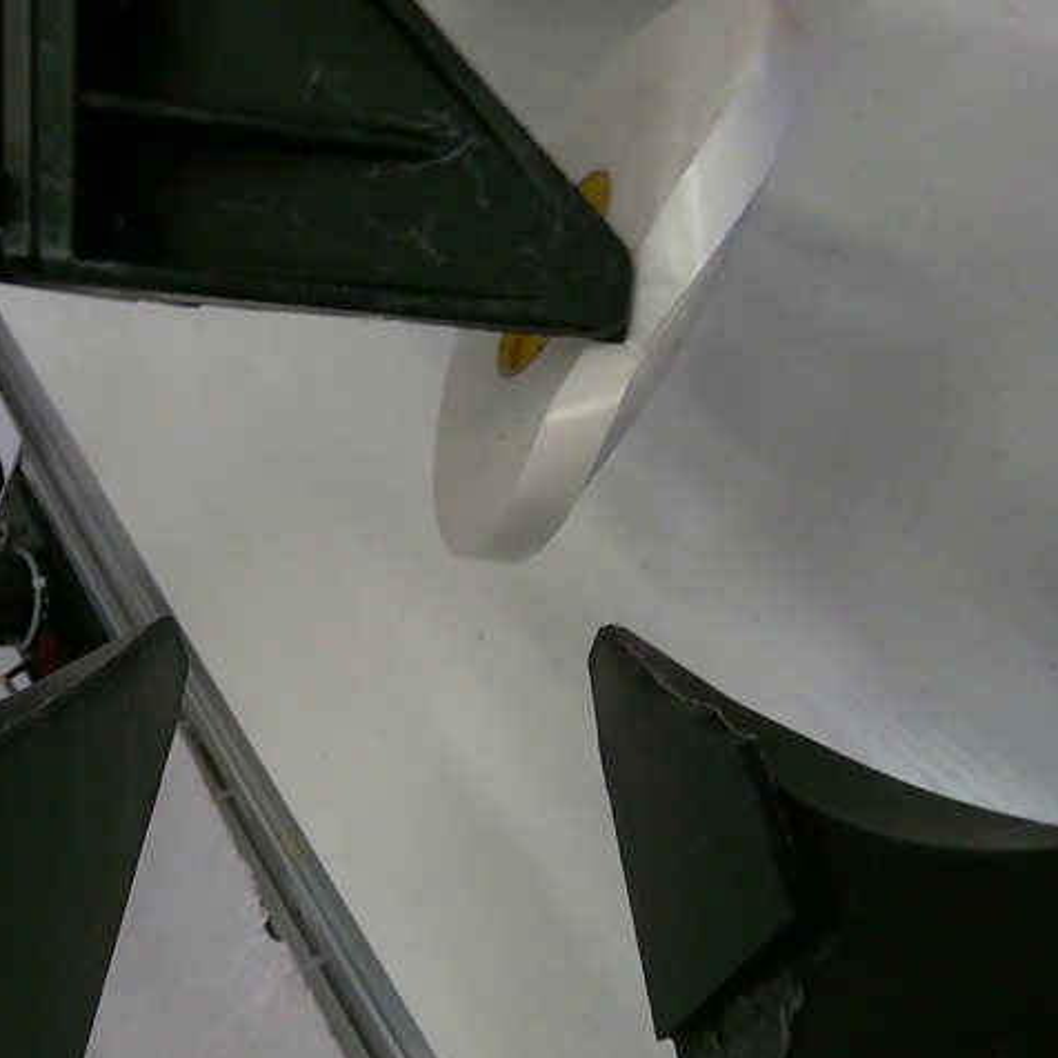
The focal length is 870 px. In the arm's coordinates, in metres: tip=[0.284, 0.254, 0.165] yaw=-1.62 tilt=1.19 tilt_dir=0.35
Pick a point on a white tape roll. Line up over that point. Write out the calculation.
White tape roll: at (681, 116)
Where the gripper would land: (744, 657)
Error right in the image ≈ 0.052 m (as if seen from straight overhead; perspective puts the point's pixel left of the landing spot)
Error up in the image ≈ 0.079 m
Image right, in the arm's axes = (cos(yaw), sin(yaw)) = (cos(-1.62), sin(-1.62)) = (-0.049, -0.999)
Image up, in the arm's axes = (-sin(yaw), cos(yaw)) = (0.999, -0.049)
Move = error right · image right + error up · image up = 0.052 · (-0.049, -0.999) + 0.079 · (0.999, -0.049) = (0.076, -0.056) m
Target = tip + move = (0.284, 0.254) + (0.076, -0.056) = (0.360, 0.198) m
Length of the move = √(0.076² + (-0.056)²) = 0.094 m
Already lined up (within 0.02 m)? 0.094 ≥ 0.02, so no
